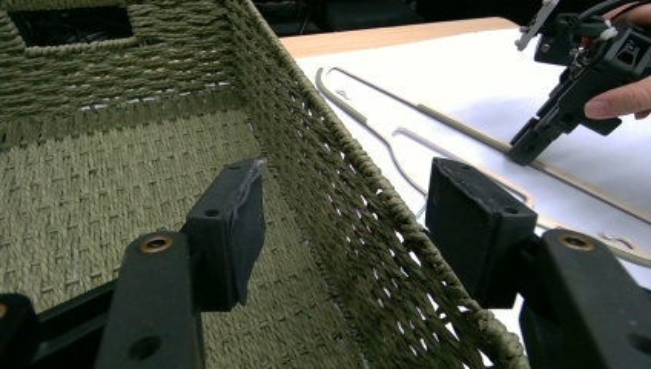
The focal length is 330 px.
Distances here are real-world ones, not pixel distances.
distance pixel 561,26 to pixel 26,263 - 42.7 cm.
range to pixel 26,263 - 21.9 cm.
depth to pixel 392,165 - 32.9 cm.
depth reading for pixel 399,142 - 35.6 cm.
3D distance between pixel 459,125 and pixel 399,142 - 8.4 cm.
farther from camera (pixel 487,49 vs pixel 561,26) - Pixel 487,49.
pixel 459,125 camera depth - 38.3 cm.
